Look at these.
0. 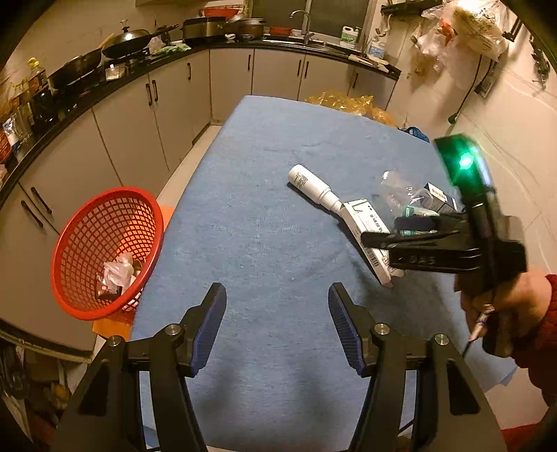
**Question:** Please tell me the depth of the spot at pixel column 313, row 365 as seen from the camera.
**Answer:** Around 6.9 inches

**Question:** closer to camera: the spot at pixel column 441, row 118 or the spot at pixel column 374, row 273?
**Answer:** The spot at pixel column 374, row 273

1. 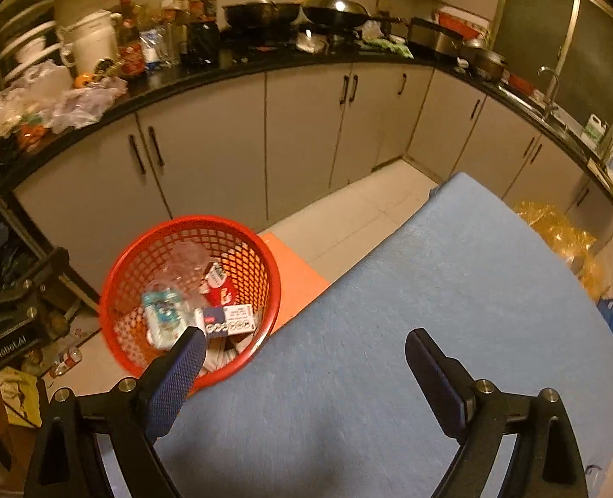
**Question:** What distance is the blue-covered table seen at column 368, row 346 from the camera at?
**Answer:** Around 9.3 inches

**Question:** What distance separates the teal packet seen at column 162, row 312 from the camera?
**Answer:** Around 11.4 inches

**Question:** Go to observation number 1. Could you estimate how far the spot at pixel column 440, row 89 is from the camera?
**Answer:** Around 47.9 inches

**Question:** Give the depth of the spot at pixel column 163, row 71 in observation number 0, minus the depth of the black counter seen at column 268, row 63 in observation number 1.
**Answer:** 6.7 inches

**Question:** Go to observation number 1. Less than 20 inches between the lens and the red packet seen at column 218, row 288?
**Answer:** Yes

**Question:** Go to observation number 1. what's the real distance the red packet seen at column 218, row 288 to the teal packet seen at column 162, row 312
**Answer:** Around 3.2 inches

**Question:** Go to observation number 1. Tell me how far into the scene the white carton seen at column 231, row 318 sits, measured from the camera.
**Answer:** Around 11.7 inches

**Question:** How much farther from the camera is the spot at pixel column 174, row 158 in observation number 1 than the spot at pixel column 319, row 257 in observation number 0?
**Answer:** 16.2 inches

